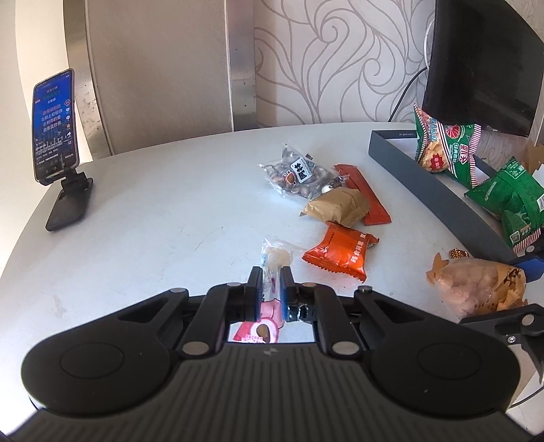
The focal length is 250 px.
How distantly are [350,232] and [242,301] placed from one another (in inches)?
5.16

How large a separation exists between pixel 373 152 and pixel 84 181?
44.7 centimetres

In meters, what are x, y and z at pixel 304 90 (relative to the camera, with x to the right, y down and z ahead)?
(0.079, -0.290, 0.549)

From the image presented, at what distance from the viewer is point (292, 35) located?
458 millimetres

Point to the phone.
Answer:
(53, 124)

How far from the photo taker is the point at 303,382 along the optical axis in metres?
0.045

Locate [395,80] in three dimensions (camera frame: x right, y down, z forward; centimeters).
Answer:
(33.9, -36.5, 56.6)

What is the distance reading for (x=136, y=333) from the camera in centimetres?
6.1

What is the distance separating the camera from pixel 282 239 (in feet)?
0.779

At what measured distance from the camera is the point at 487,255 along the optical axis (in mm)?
186

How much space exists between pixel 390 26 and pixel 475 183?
1.520 ft

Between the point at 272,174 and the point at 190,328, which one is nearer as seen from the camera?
the point at 190,328

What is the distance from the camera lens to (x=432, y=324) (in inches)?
2.46

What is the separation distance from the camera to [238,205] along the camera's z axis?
279 millimetres

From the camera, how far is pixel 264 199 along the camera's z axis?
0.940 feet

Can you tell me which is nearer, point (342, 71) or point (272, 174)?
point (272, 174)

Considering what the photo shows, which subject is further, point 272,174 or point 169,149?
point 169,149

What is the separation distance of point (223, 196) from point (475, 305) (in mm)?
265
